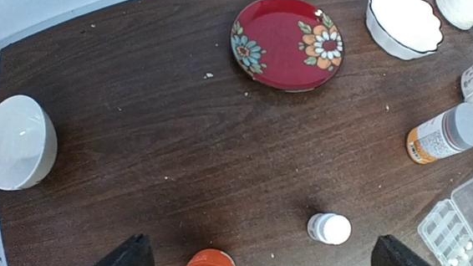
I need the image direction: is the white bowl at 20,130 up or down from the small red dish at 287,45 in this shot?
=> down
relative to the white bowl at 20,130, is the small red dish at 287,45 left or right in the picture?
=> right
